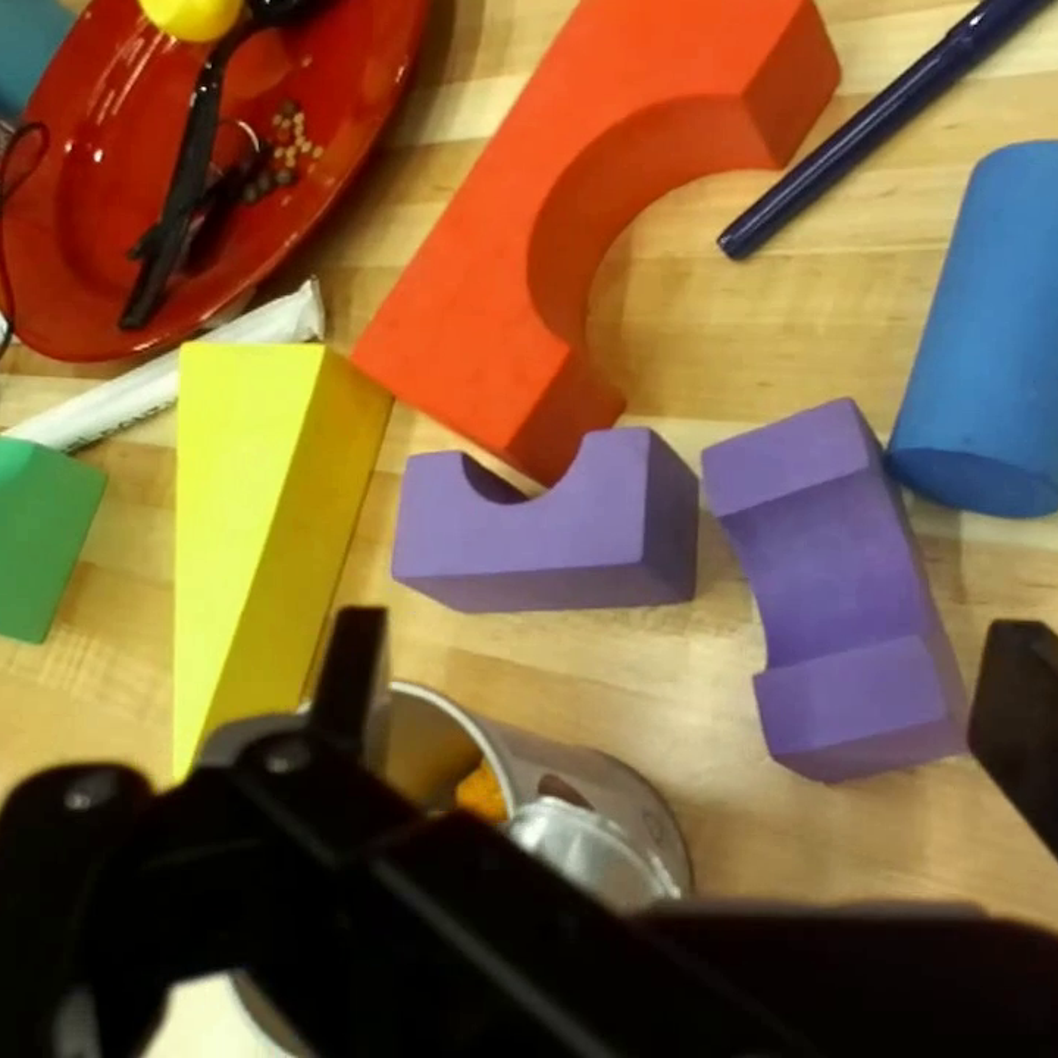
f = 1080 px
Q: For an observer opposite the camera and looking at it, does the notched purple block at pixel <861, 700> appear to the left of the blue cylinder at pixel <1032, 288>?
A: no
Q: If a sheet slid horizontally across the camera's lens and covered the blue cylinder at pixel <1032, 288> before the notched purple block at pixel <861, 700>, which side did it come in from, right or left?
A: right
